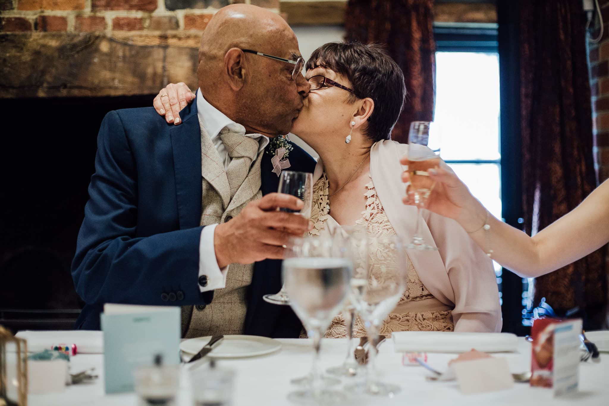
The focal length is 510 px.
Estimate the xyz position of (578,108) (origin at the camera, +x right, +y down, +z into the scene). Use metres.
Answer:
(1.67, -0.57, 3.10)

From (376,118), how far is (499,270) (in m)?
1.91

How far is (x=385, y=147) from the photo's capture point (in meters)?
1.80

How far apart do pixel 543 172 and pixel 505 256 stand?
1924 millimetres

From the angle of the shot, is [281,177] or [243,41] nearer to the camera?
[281,177]

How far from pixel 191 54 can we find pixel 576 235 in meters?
1.76

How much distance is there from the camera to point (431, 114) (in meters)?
3.08

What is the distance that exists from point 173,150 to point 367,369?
101 cm

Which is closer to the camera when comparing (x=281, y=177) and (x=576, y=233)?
(x=281, y=177)

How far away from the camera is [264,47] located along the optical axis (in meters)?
1.74

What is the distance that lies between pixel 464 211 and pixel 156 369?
936mm

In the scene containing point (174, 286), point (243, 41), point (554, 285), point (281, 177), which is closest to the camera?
point (281, 177)

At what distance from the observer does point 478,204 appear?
52.7 inches

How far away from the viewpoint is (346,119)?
1.85m

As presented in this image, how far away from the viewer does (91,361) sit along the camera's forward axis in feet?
3.34

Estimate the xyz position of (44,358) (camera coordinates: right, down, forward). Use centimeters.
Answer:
(-43, 26, 85)

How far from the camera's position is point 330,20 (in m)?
3.12

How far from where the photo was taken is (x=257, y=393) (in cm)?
82

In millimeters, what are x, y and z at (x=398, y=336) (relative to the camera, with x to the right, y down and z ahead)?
(199, 285, 1085)

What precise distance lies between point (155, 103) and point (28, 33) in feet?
3.25

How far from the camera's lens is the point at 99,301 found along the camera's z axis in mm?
1506

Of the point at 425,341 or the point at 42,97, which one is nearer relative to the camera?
the point at 425,341

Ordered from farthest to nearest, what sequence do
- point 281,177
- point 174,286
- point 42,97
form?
point 42,97, point 174,286, point 281,177
